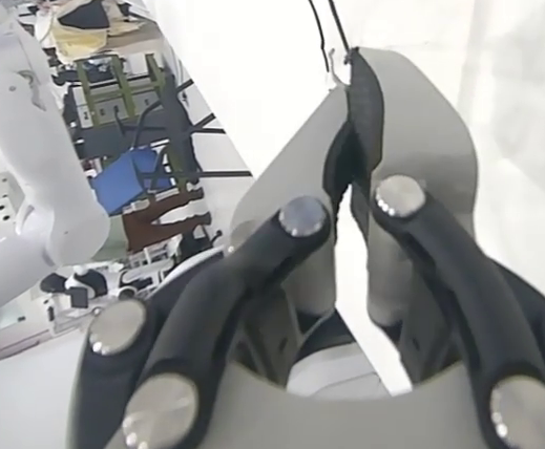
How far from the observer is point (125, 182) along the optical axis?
2938 mm

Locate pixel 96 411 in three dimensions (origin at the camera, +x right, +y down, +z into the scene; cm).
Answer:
(-2.1, 2.3, 7.6)

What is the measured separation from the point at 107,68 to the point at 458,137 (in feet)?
12.42

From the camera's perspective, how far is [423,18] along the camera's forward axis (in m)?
0.15

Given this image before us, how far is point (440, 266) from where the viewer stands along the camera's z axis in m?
0.07

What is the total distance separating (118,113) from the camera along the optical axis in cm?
344.6

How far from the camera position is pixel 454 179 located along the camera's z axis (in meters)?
0.08

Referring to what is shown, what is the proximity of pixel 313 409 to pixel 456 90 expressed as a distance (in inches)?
4.69

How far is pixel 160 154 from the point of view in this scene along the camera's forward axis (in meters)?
2.82

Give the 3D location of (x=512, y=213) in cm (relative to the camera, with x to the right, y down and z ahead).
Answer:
(8.0, -0.3, 14.9)

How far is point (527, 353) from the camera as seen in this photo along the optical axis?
2.50 inches

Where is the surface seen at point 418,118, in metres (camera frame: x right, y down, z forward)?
(0.030, -0.021, 0.089)

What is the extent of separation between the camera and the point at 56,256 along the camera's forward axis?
842 millimetres

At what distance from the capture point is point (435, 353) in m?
0.08

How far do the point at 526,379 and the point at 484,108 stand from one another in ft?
0.34
